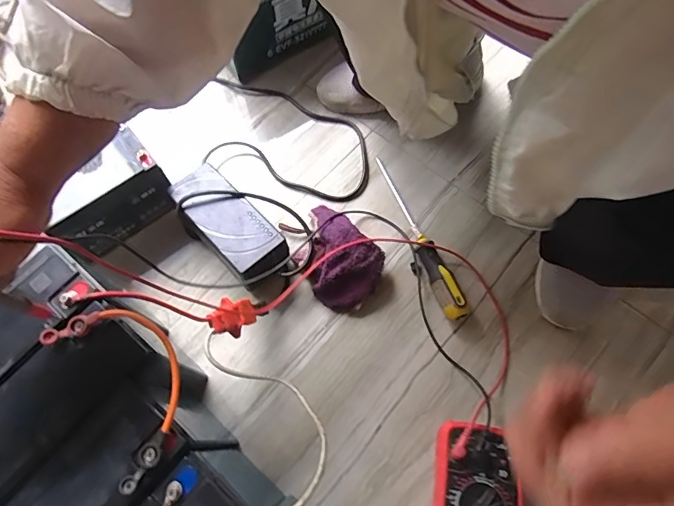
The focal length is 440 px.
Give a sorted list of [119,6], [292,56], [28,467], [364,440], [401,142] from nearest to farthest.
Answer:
[119,6], [28,467], [364,440], [401,142], [292,56]

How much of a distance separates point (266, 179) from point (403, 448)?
1.292 ft

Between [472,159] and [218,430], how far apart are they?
1.628 feet

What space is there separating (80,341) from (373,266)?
313 mm

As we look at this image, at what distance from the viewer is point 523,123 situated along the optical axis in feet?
0.766

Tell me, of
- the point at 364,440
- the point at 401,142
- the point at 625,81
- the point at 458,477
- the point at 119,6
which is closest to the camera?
the point at 625,81

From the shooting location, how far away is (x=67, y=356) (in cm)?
37.1

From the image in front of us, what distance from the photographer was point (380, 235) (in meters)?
0.597

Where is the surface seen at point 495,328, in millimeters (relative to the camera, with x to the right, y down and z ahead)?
(195, 93, 541)

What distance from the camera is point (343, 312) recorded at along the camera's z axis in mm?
550

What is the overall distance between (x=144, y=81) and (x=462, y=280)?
422 mm

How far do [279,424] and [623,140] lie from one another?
0.437 metres

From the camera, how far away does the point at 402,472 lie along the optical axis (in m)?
0.482

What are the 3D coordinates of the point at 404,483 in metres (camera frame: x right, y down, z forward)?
(0.074, 0.249, 0.477)

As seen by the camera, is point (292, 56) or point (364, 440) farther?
point (292, 56)

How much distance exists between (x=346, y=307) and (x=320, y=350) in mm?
62

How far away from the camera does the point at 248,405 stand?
51.3cm

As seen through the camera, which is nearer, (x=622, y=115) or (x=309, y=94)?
(x=622, y=115)

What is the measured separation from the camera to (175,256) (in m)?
0.587

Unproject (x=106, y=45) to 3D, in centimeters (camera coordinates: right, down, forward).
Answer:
(-14.6, -13.1, 27.8)

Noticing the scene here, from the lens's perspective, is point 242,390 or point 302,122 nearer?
point 242,390

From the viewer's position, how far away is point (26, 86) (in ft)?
0.909

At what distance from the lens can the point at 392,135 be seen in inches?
25.65
